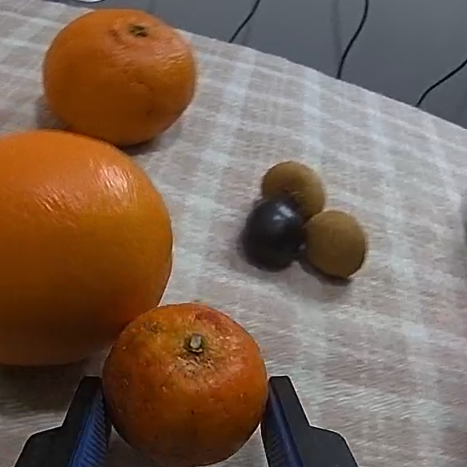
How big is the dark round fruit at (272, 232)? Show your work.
Actual size: about 2.8 cm
Opposite edges: (265, 266), (281, 199)
Size in pixels = sqrt((281 - 265)^2 + (266 - 199)^2) = 69 px
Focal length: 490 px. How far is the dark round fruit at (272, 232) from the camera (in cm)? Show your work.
Depth = focal length * actual size / size in pixels = 490 * 2.8 / 69 = 19.9 cm
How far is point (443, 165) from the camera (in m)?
0.29
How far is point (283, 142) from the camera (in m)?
0.26
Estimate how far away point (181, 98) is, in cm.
21.3
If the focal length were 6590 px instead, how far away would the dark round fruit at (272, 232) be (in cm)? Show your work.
Depth = focal length * actual size / size in pixels = 6590 * 2.8 / 69 = 267.4 cm
